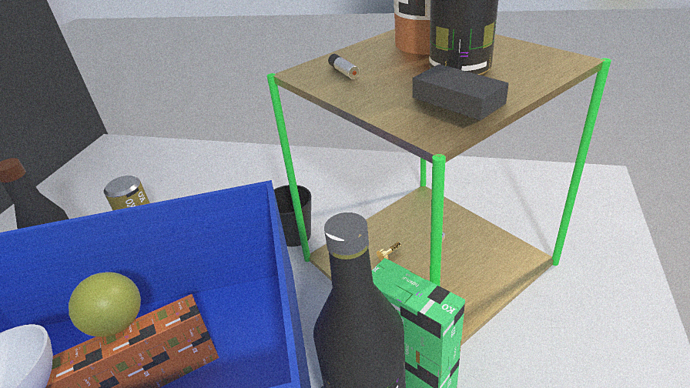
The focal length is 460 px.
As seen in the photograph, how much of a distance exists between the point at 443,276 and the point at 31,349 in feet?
1.66

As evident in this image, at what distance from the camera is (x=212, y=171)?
0.96 m

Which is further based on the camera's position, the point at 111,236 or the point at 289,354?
the point at 111,236

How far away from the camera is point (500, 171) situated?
863mm

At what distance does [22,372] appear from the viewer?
1.622 feet

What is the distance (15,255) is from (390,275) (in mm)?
476

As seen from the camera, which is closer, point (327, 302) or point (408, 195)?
point (327, 302)

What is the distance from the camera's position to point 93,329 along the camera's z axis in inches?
19.48

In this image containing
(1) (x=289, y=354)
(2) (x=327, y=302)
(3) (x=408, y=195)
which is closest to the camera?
(2) (x=327, y=302)

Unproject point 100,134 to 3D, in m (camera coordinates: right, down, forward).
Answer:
(-0.593, -0.145, 1.127)

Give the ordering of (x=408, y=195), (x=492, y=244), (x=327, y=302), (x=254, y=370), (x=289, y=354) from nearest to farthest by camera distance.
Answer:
1. (x=327, y=302)
2. (x=289, y=354)
3. (x=254, y=370)
4. (x=492, y=244)
5. (x=408, y=195)

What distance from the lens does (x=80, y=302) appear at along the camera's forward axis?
0.49 metres

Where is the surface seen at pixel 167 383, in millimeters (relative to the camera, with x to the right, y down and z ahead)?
(-218, 233, 570)

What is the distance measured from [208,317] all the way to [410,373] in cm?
30.1

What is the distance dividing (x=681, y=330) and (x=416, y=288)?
370 millimetres

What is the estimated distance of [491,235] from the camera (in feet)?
2.35

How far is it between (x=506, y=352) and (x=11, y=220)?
90.0cm

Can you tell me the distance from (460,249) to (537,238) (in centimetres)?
12.4

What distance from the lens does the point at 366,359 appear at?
14.06 inches

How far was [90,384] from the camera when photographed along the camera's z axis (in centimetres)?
51.2

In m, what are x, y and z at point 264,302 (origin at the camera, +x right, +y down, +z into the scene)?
(-0.114, 0.154, 0.661)

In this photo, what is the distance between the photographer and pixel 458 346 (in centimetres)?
47.0
